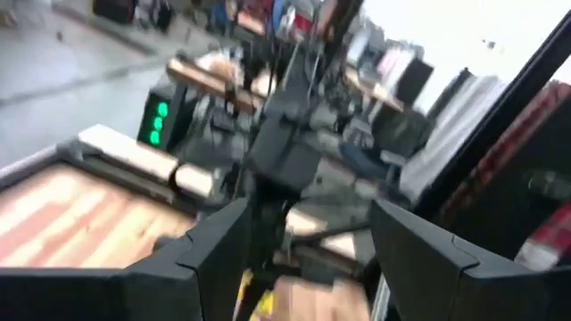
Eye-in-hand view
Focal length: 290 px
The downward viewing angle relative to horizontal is 24°.
